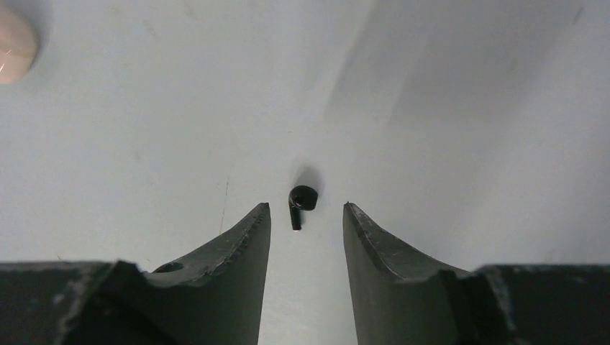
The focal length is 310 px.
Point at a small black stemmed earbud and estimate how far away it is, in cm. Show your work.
Pixel: (303, 194)
Endpoints: (289, 208), (314, 208)
Size in pixels = 314 - 289 = 25 px
Actual size ≈ 1.6 cm
Distance from the camera = focal length × actual size / size in pixels = 310 × 1.6 / 25 = 19.8 cm
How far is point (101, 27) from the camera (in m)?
0.191
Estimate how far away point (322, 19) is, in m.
0.175
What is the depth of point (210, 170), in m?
0.201
